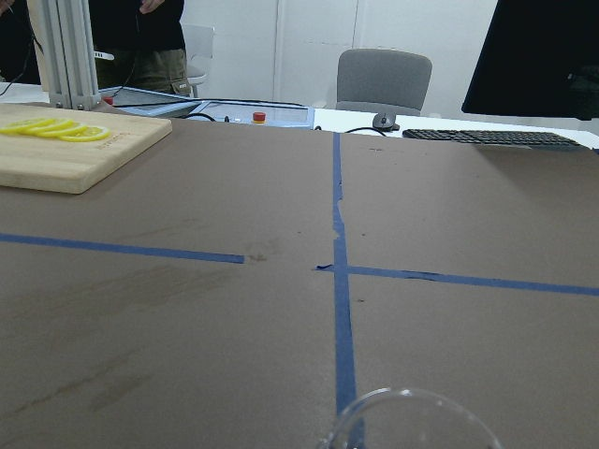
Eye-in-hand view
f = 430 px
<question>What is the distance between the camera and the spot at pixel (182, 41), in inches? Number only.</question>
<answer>64.8</answer>
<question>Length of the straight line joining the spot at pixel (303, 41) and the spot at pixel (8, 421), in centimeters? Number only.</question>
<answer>247.8</answer>
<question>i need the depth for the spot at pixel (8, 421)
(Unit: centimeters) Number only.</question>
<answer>18.6</answer>
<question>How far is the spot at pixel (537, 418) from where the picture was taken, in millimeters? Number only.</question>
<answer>210</answer>
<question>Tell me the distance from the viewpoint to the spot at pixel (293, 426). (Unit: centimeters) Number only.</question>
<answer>19.6</answer>
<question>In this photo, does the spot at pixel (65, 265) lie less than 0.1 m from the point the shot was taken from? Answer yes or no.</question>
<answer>no</answer>
